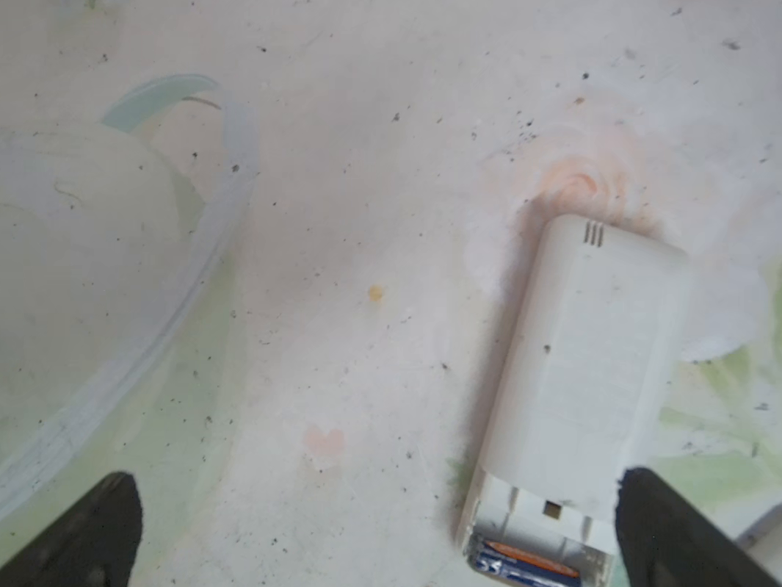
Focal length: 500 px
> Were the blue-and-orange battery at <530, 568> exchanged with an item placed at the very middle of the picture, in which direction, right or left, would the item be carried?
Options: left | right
right
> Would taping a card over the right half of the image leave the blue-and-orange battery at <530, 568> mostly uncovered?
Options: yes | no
no
